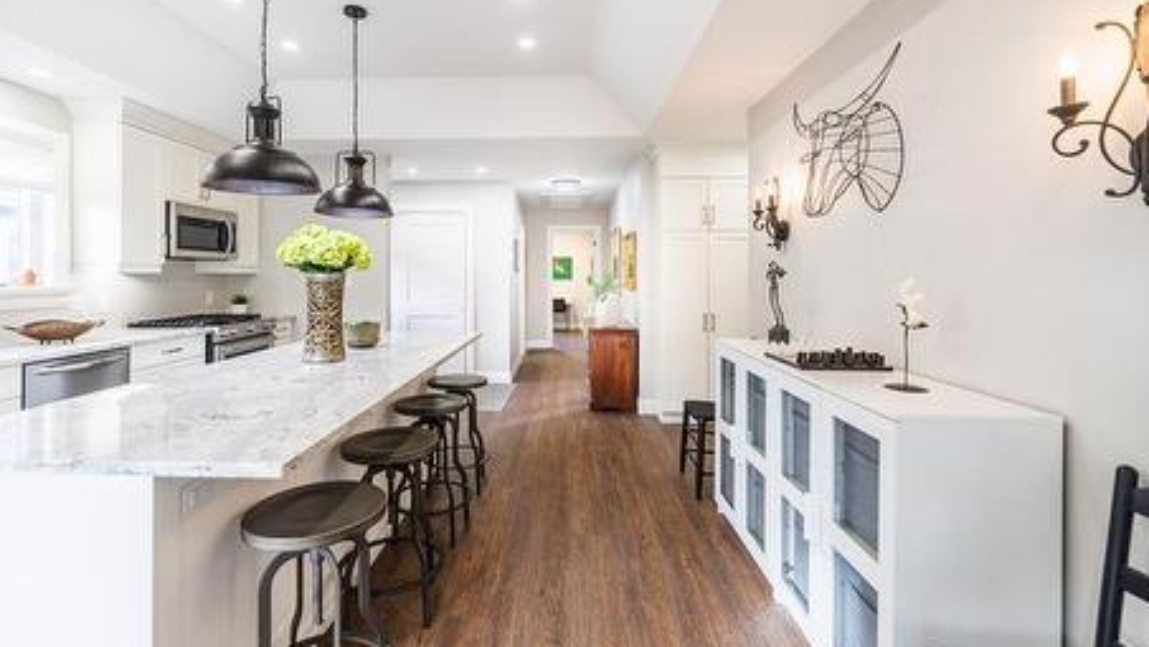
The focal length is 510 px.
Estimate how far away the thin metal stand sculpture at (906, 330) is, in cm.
172.7
